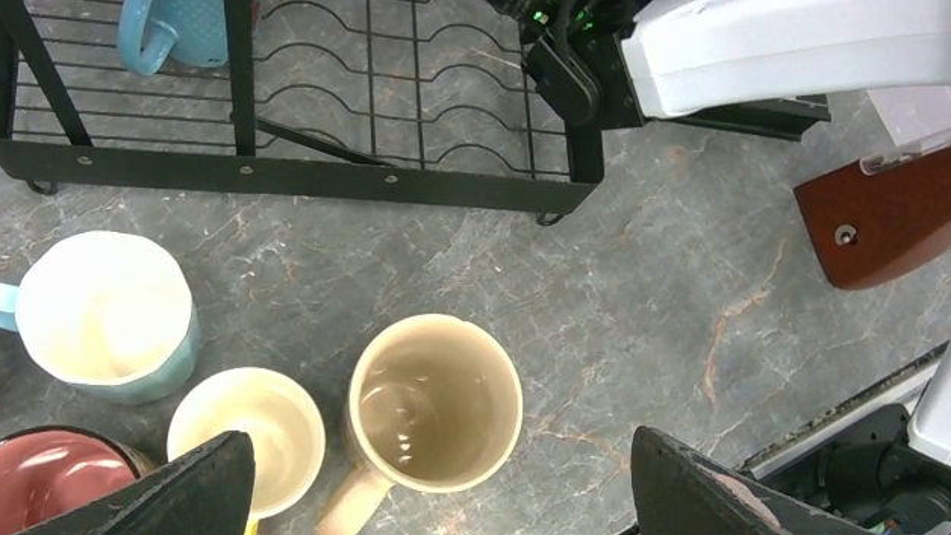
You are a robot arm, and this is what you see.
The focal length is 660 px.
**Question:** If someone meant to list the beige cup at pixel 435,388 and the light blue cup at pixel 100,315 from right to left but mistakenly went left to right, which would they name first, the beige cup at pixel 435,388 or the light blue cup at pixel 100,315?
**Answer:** The light blue cup

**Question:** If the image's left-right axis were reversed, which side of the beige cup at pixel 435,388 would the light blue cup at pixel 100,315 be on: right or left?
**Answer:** Right

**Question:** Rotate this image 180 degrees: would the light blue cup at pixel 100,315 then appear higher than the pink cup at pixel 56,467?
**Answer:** No

